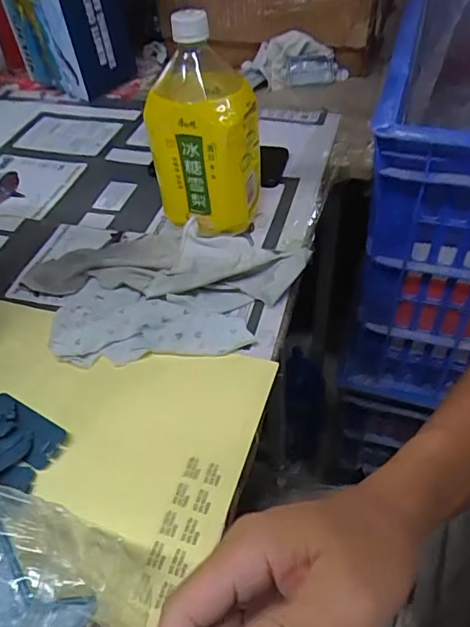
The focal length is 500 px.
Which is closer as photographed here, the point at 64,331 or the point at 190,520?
the point at 190,520

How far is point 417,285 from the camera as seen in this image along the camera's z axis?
61.2 centimetres

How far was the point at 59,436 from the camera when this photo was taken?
37.7 centimetres

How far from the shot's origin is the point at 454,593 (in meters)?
0.387

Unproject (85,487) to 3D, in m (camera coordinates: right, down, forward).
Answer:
(-0.104, 0.120, 0.349)

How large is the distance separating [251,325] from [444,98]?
2.482 feet

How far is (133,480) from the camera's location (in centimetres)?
35.5

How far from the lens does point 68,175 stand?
0.632 metres

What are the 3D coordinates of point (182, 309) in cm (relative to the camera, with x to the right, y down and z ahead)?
(-4.6, -0.3, 43.8)

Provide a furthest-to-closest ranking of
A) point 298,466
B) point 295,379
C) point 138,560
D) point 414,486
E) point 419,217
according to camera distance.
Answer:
1. point 298,466
2. point 295,379
3. point 419,217
4. point 138,560
5. point 414,486

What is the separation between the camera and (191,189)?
485 mm

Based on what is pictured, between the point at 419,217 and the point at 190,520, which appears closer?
the point at 190,520

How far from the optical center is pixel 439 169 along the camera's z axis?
0.483m

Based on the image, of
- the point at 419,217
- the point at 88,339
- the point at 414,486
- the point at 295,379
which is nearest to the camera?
the point at 414,486

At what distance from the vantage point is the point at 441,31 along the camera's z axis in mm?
823

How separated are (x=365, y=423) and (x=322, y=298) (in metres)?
0.233

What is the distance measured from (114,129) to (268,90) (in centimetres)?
24.4

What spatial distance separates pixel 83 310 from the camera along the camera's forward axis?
46.5cm

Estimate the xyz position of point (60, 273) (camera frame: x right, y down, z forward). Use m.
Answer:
(-0.176, -0.041, 0.508)

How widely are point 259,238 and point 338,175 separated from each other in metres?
0.163

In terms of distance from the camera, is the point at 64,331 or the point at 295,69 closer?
the point at 64,331

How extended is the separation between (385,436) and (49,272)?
63.4 cm

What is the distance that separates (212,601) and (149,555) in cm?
10.7
